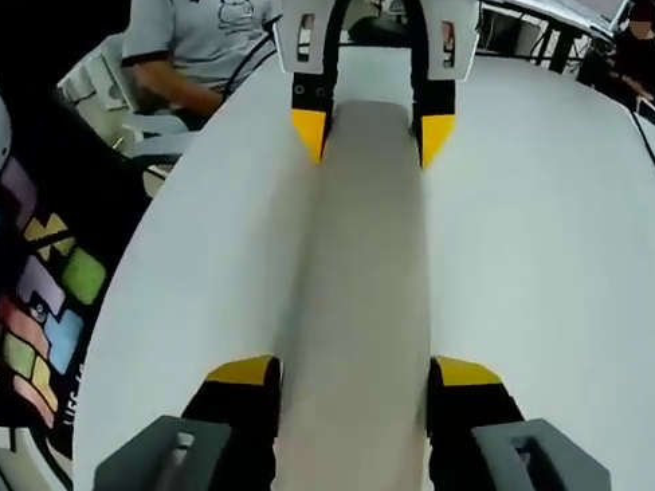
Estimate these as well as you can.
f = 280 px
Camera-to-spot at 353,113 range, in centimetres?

16.6cm

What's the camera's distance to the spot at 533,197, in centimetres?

16.3cm

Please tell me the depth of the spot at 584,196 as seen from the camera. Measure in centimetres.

15.9cm

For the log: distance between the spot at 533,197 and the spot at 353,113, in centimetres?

14.2cm

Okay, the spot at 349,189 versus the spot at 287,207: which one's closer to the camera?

the spot at 349,189

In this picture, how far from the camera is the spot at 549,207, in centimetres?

15.7cm

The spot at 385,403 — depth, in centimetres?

8.8cm

